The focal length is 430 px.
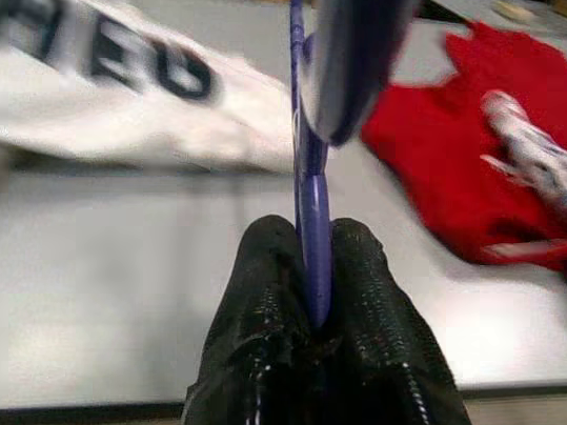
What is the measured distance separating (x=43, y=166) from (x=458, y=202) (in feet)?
0.878

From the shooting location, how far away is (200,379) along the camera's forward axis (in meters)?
0.061

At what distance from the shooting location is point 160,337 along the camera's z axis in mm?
188

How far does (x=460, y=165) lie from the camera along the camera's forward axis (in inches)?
13.34

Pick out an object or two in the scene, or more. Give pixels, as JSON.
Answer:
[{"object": "purple hanger", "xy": [304, 183]}]

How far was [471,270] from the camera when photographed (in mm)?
260

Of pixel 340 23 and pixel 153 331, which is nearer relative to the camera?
pixel 340 23

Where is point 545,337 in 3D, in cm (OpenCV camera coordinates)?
(14.3, 6.8, 23.3)

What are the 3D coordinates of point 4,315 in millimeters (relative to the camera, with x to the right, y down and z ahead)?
(-121, 44, 181)

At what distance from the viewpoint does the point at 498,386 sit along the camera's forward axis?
0.670 ft

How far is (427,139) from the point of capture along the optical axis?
0.358m

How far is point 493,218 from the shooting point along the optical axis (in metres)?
0.277

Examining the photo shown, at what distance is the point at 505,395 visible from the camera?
20.4 cm

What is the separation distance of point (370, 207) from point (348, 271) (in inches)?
8.61

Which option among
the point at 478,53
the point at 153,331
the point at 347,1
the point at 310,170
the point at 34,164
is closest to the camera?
the point at 347,1

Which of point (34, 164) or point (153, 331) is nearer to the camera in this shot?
point (153, 331)

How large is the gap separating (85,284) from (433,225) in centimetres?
20.9

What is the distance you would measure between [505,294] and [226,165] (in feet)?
0.617
